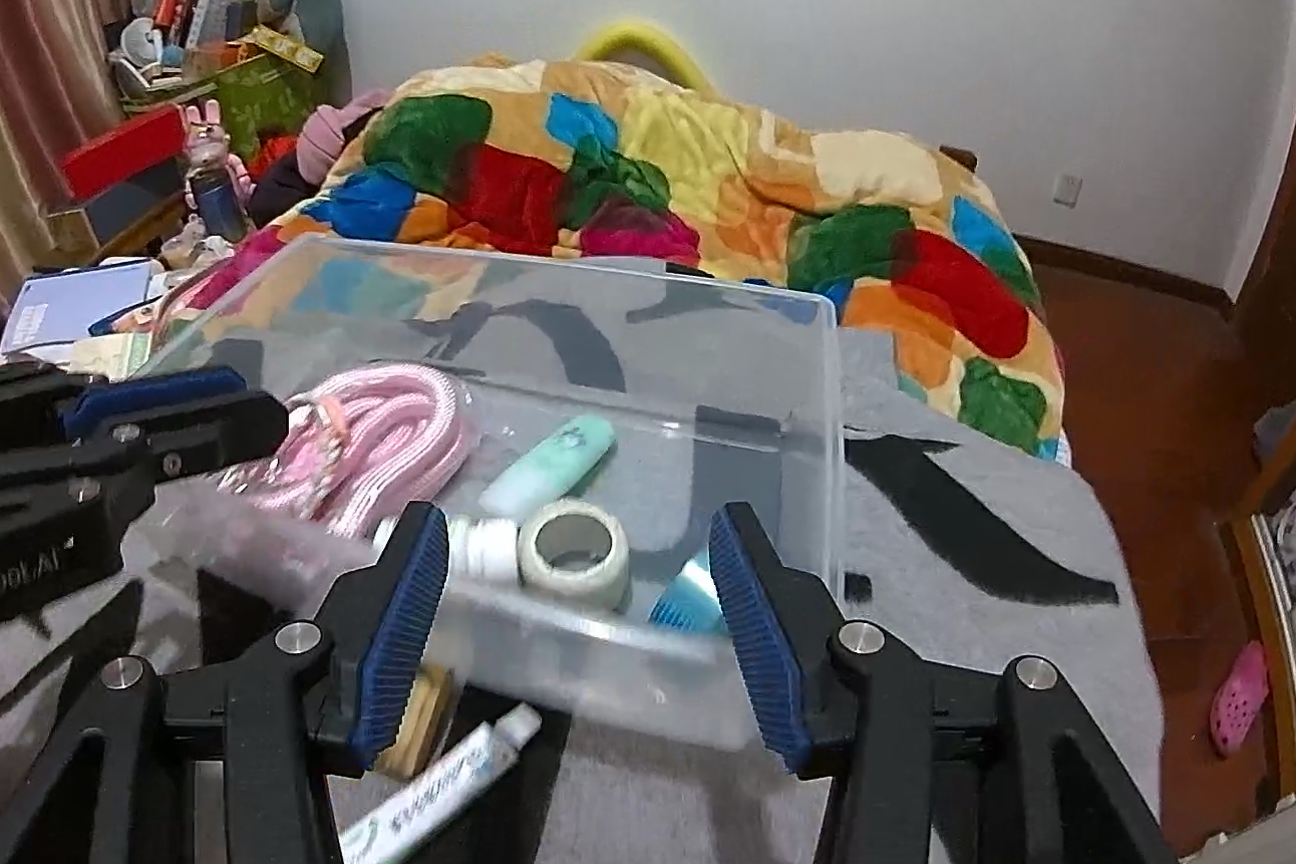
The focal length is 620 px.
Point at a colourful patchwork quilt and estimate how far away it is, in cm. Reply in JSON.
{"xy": [549, 160], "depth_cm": 70.9}
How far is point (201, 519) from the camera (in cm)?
18.1
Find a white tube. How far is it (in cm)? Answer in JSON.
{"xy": [393, 830], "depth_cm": 13.6}
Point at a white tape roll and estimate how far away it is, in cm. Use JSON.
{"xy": [572, 544], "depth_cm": 20.9}
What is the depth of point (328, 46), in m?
1.54
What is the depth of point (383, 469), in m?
0.23
